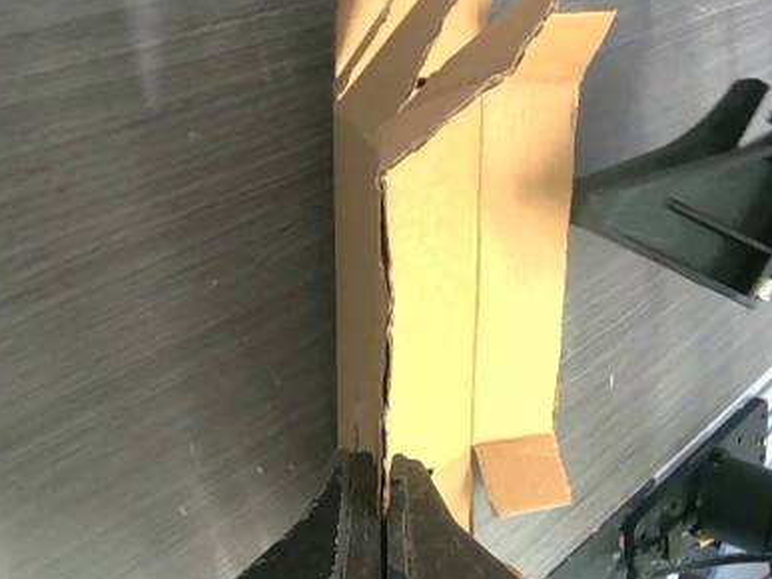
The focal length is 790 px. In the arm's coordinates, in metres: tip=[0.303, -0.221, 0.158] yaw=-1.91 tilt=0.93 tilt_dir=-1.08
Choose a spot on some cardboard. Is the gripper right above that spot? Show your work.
Cardboard: at (477, 184)
Going straight down, the gripper lands at: (82, 347)
Error right in the image ~ 0.169 m
Error up in the image ~ 0.049 m
Image right, in the arm's axes = (cos(yaw), sin(yaw)) = (cos(-1.91), sin(-1.91)) = (-0.333, -0.943)
Image up, in the arm's axes = (-sin(yaw), cos(yaw)) = (0.943, -0.333)
Move = error right * image right + error up * image up = 0.169 * (-0.333, -0.943) + 0.049 * (0.943, -0.333) = (-0.010, -0.176) m
Goal = tip + move = (0.303, -0.221) + (-0.010, -0.176) = (0.293, -0.397) m
Distance to move = sqrt((-0.010)**2 + (-0.176)**2) = 0.176 m
Lined up (within 0.02 m)? 0.176 >= 0.02, so no
